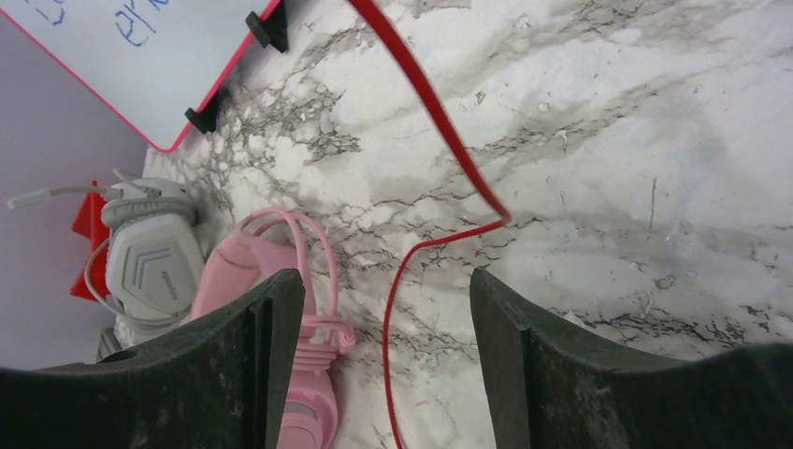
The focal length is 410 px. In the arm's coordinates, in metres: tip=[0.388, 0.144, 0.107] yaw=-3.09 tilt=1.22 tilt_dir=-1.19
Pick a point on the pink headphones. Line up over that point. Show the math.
Pink headphones: at (257, 252)
Going straight down, the gripper lands at: (504, 289)
Offset right in the image ~ -0.170 m
Offset up in the image ~ 0.034 m
Image right, in the arm's axes = (cos(yaw), sin(yaw)) = (cos(-3.09), sin(-3.09)) = (-0.999, -0.052)
Image up, in the arm's axes = (-sin(yaw), cos(yaw)) = (0.052, -0.999)
Move = offset right * image right + offset up * image up = -0.170 * (-0.999, -0.052) + 0.034 * (0.052, -0.999) = (0.172, -0.025) m
Goal = tip + move = (0.388, 0.144) + (0.172, -0.025) = (0.560, 0.119) m
Length of the move = sqrt(0.172**2 + (-0.025)**2) = 0.174 m
Lined up before the move (within 0.02 m)? 0.174 >= 0.02, so no
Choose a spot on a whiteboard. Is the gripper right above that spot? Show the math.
Whiteboard: at (150, 50)
Going straight down, the gripper lands at: (504, 289)
Offset right in the image ~ -0.356 m
Offset up in the image ~ 0.274 m
Image right, in the arm's axes = (cos(yaw), sin(yaw)) = (cos(-3.09), sin(-3.09)) = (-0.999, -0.052)
Image up, in the arm's axes = (-sin(yaw), cos(yaw)) = (0.052, -0.999)
Move = offset right * image right + offset up * image up = -0.356 * (-0.999, -0.052) + 0.274 * (0.052, -0.999) = (0.370, -0.255) m
Goal = tip + move = (0.388, 0.144) + (0.370, -0.255) = (0.758, -0.111) m
Length of the move = sqrt(0.370**2 + (-0.255)**2) = 0.449 m
Lined up (within 0.02 m)? 0.449 >= 0.02, so no
